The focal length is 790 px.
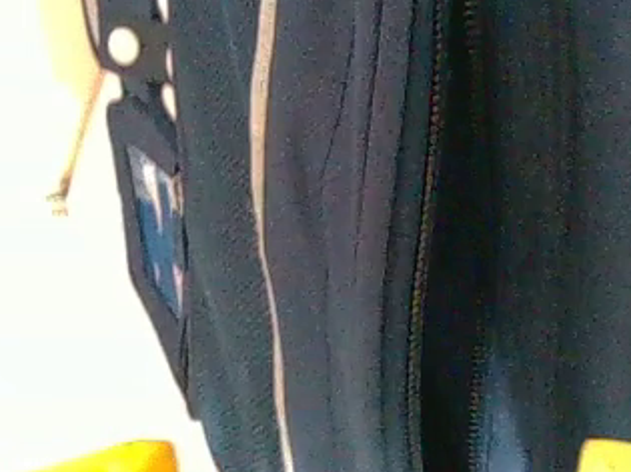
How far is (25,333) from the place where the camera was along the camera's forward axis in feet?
2.77

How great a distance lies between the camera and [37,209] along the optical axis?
888 mm

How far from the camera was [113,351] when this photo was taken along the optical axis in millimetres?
822

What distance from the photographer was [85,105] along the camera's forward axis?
0.75 m

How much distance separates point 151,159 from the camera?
0.40 metres

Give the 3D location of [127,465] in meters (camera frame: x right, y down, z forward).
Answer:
(-0.020, 0.024, 0.086)

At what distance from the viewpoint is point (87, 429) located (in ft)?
2.71

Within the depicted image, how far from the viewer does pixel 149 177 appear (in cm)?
40.9

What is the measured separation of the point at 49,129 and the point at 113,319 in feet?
0.65

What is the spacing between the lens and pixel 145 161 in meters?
0.41

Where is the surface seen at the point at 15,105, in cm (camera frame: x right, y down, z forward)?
(-26.9, -11.9, 71.7)

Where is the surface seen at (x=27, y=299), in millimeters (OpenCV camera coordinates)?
(-305, 66, 858)

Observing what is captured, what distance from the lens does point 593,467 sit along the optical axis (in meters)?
0.09

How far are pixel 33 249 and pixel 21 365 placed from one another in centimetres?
13.0
